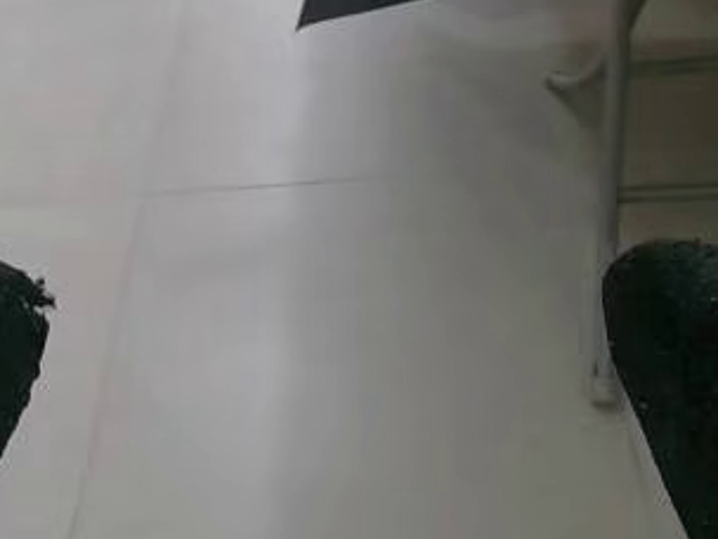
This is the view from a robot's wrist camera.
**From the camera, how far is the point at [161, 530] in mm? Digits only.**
976

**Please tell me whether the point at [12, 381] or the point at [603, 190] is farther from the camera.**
point at [603, 190]

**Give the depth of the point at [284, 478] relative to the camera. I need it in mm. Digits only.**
1004

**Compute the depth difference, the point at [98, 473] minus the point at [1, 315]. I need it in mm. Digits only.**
930

